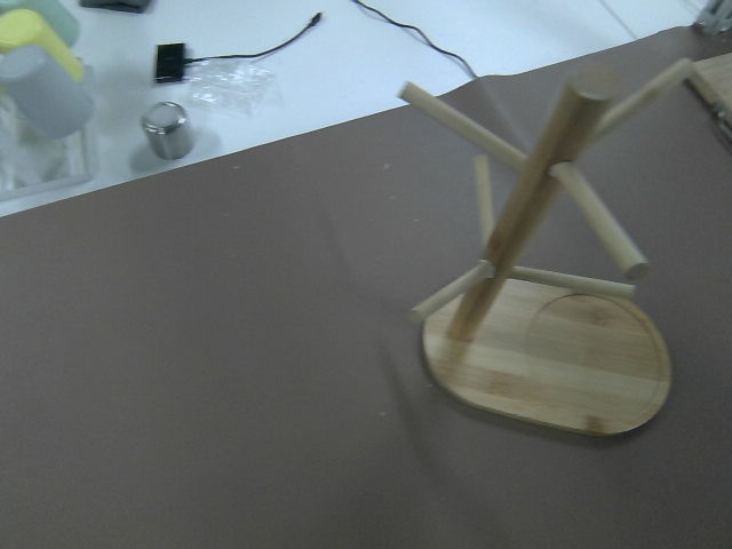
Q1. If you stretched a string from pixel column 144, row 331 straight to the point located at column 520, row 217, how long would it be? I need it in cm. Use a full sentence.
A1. The estimated distance from the point located at column 520, row 217 to pixel column 144, row 331 is 35 cm.

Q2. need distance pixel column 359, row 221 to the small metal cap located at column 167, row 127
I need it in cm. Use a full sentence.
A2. A straight line from pixel column 359, row 221 to the small metal cap located at column 167, row 127 would be 31 cm long.

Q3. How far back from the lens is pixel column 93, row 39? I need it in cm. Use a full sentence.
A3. By my estimate, pixel column 93, row 39 is 82 cm from the camera.

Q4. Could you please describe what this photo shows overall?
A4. A wooden stand with several pegs sticking out of a leaning post sits on a dark brown surface. Behind it is a white area holding a small shiny metal cylinder, a black cable, some clear plastic and a few pastel-coloured cups in the corner.

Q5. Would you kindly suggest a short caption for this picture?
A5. Wooden peg stand on brown surface

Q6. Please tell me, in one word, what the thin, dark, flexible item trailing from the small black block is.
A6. Cable

